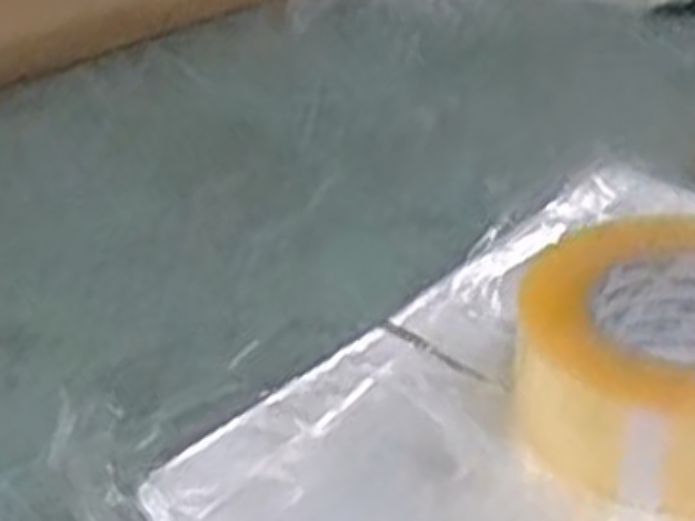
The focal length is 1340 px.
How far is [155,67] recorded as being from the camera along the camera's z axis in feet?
3.09

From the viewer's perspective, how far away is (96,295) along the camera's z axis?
693 mm

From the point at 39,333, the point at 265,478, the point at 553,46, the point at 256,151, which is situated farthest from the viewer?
the point at 553,46

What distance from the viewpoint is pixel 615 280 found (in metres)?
0.58

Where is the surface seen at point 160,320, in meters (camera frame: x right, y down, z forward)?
(-0.094, 0.030, 0.674)

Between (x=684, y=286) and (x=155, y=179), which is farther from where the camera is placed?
(x=155, y=179)

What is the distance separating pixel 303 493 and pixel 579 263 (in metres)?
0.14

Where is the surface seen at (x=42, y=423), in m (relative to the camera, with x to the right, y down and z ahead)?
(-0.133, 0.071, 0.587)

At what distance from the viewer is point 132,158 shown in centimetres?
84.1

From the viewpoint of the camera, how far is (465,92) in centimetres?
88.8

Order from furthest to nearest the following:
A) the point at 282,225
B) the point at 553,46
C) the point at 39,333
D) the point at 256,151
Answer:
the point at 553,46 → the point at 256,151 → the point at 282,225 → the point at 39,333

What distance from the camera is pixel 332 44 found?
95.7cm

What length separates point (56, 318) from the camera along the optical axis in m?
0.68

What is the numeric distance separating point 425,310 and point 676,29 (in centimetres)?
40.5

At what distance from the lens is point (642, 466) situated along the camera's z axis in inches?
20.06

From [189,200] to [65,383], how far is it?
0.19m

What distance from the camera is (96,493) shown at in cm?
54.2

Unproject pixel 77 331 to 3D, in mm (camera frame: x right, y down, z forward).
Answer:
(-134, 35, 663)

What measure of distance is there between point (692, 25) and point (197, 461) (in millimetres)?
547

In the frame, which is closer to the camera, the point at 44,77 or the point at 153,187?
the point at 153,187

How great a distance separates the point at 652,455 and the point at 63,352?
0.29 m

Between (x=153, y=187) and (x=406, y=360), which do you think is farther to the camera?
(x=153, y=187)

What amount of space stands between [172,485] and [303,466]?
53 mm
